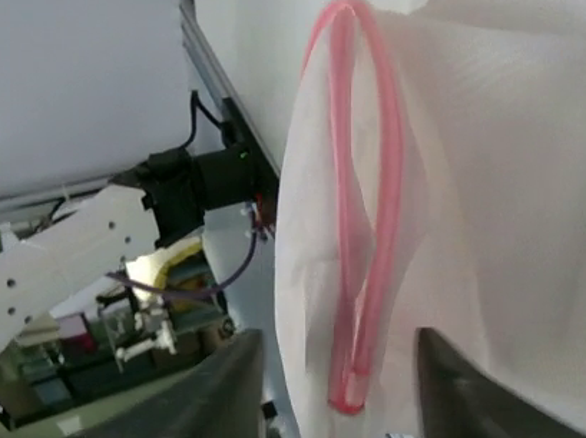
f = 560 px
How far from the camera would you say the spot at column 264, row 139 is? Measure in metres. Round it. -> Maybe 0.60 m.
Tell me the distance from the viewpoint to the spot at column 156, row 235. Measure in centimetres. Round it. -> Close to 58 cm.
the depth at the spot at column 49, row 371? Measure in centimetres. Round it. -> It's about 453 cm away.
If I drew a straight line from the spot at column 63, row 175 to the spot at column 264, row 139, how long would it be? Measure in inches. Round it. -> 19 in
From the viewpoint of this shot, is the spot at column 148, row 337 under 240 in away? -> yes
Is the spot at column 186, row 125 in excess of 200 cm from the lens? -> no
